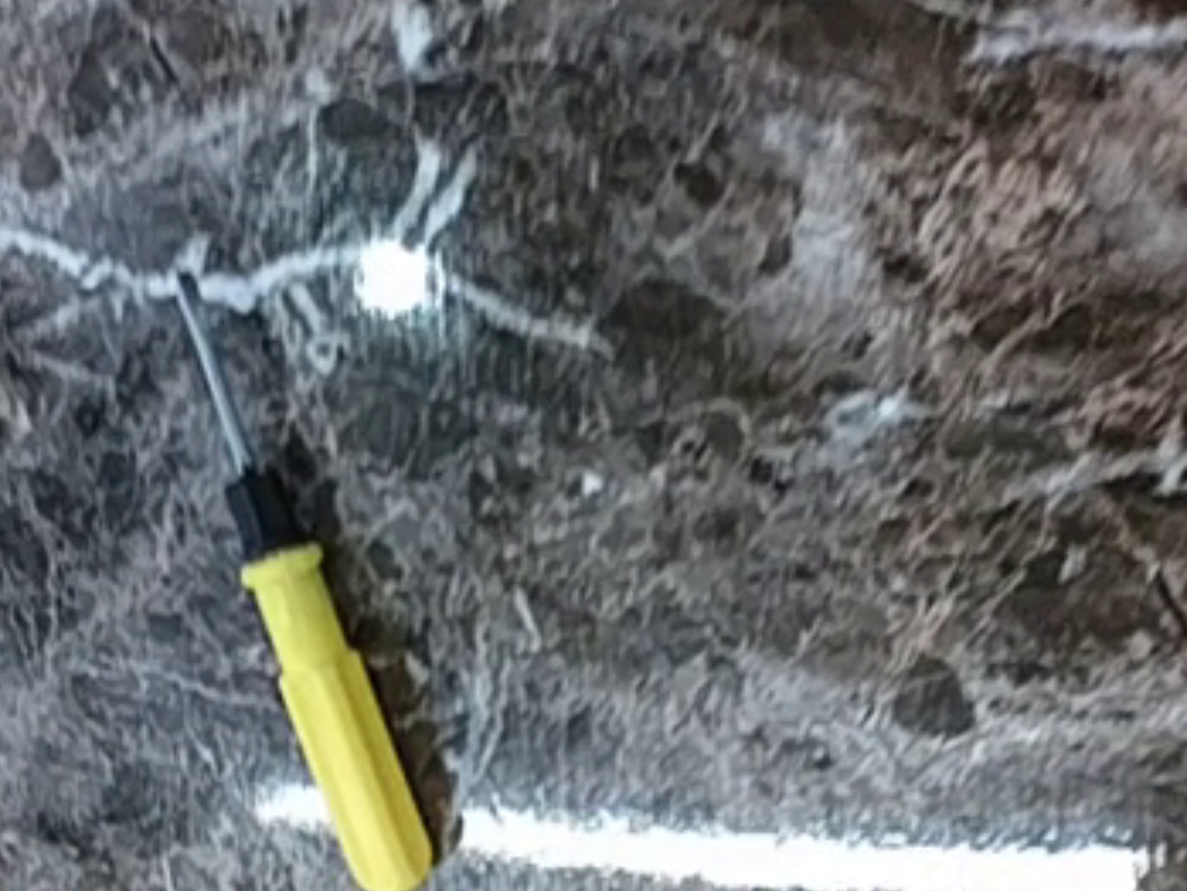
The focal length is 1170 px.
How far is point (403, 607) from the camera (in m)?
0.252
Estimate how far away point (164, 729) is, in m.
0.287
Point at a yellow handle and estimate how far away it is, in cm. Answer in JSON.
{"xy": [328, 692], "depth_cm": 24.4}
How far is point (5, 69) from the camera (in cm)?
28.1
